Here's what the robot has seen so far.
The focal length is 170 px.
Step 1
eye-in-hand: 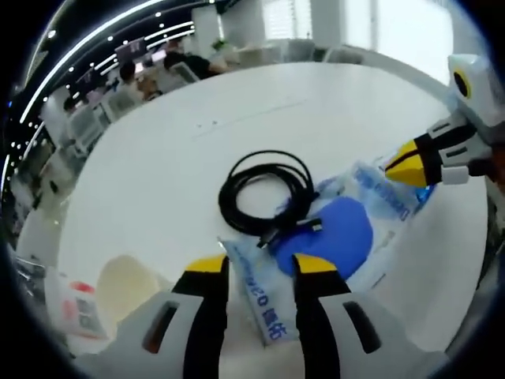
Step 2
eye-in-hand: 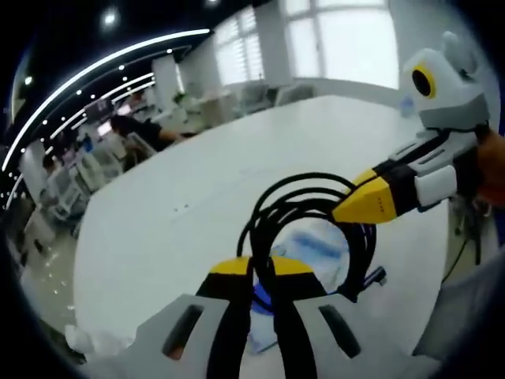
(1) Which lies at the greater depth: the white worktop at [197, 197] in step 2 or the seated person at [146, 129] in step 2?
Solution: seated person
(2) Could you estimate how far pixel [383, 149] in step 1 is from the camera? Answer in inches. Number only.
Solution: 9.3
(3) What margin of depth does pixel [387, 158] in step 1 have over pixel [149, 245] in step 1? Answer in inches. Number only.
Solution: 2.1
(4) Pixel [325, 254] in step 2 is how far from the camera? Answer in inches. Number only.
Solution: 9.5
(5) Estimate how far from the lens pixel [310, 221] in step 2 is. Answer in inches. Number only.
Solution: 12.7
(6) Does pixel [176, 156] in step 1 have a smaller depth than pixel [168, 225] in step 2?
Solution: yes
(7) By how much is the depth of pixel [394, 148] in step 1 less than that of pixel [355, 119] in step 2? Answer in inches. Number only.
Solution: 22.7
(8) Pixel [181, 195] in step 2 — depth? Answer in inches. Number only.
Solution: 18.1
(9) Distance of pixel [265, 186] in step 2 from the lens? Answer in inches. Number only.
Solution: 17.0
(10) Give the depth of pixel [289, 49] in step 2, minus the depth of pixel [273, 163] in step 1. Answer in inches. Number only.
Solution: 70.7
